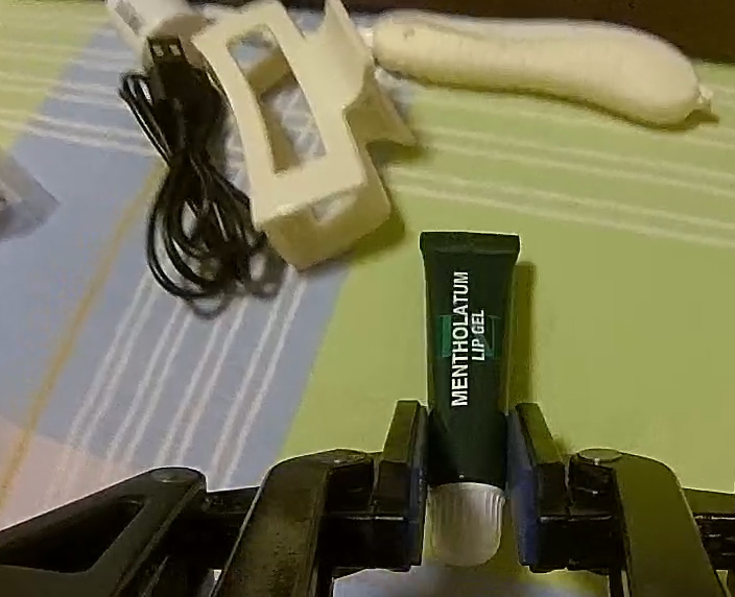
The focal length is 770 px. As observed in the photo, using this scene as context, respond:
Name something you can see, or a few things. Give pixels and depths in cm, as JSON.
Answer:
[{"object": "dark green lip gel tube", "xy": [471, 339], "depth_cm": 13.5}, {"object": "white roll", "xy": [542, 63], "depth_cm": 21.7}]

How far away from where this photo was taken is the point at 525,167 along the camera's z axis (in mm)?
214

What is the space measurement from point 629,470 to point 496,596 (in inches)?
3.36

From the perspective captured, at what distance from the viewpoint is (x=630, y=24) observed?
21.9 centimetres

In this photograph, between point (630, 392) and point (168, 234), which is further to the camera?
point (168, 234)

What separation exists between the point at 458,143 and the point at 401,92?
1.12 inches

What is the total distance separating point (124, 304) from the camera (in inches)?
8.63

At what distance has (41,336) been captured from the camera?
22.0cm

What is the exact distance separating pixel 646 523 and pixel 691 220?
5.48 inches

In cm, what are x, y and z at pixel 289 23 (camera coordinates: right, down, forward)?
(-2.5, -8.2, 22.3)

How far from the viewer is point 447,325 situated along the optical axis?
0.136 meters

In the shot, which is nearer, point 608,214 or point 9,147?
point 608,214

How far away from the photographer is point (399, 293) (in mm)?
204

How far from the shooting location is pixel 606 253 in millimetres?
197

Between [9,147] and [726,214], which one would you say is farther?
[9,147]

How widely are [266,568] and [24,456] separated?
0.156 metres

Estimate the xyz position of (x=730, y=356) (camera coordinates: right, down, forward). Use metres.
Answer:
(0.089, 0.016, 0.177)

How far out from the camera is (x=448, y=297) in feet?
0.452
